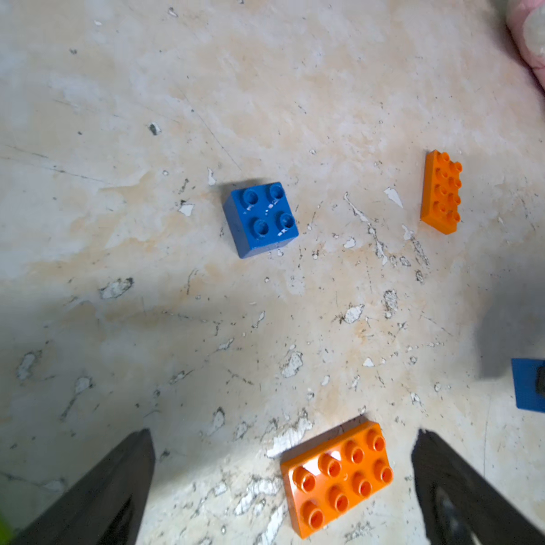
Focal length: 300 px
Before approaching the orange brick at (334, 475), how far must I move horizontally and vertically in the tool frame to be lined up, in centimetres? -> Right by 2.5 centimetres, down by 7.3 centimetres.
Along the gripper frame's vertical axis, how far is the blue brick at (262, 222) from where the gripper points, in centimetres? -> Up by 3.8 centimetres.
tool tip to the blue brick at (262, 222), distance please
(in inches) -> 4.0 inches.
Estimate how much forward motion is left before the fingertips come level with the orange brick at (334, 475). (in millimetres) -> 36 millimetres.
